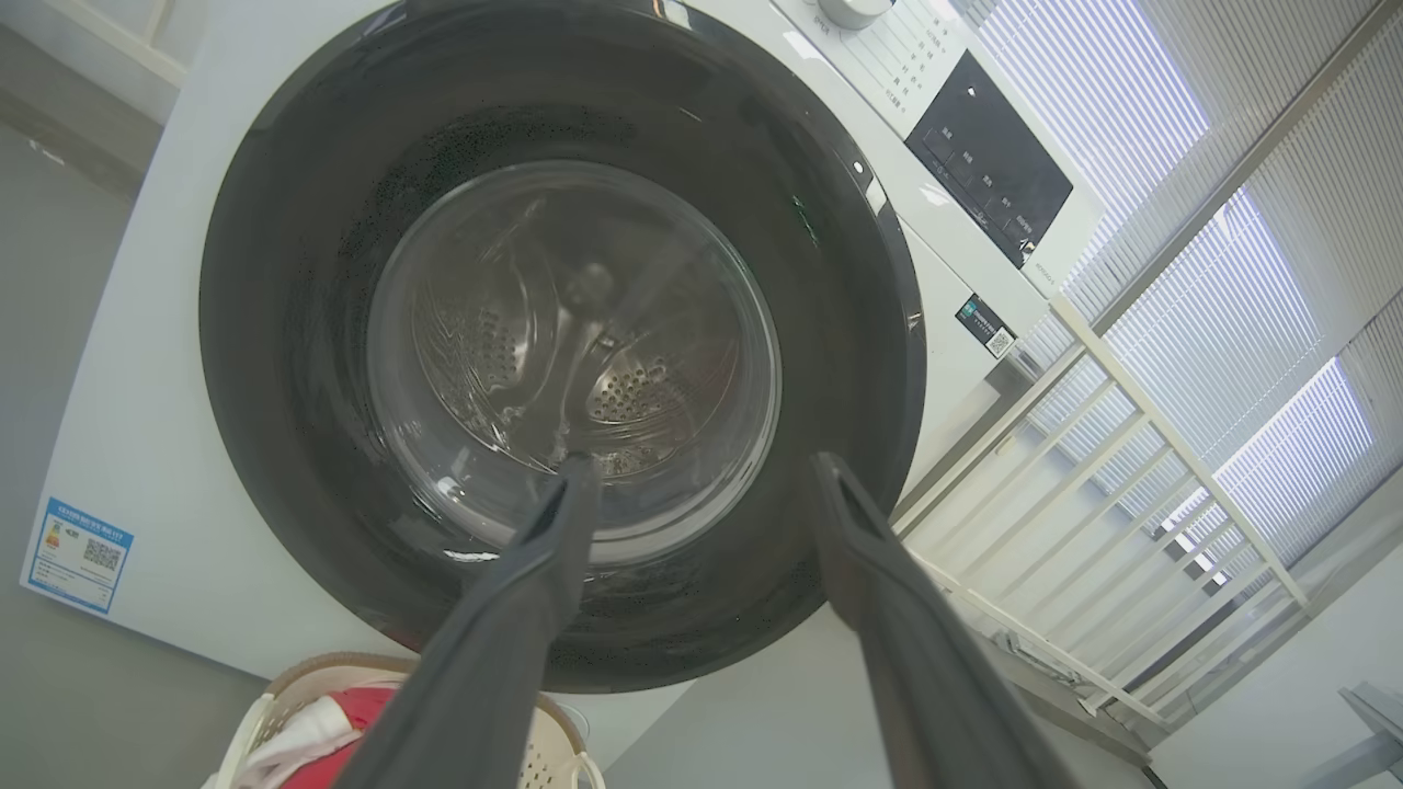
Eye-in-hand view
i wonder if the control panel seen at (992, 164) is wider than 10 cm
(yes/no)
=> no
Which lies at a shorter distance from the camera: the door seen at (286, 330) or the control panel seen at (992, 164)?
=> door
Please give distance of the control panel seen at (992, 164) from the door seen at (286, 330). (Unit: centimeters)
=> 54.7
